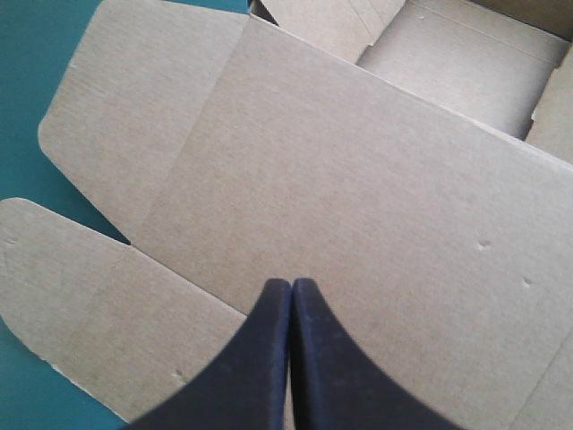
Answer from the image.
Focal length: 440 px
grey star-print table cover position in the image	No grey star-print table cover in this image.
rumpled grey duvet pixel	Rumpled grey duvet not found.
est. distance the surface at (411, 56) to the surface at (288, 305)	0.35 m.
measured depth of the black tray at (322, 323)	Black tray not visible.
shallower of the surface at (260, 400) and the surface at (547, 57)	The surface at (260, 400).
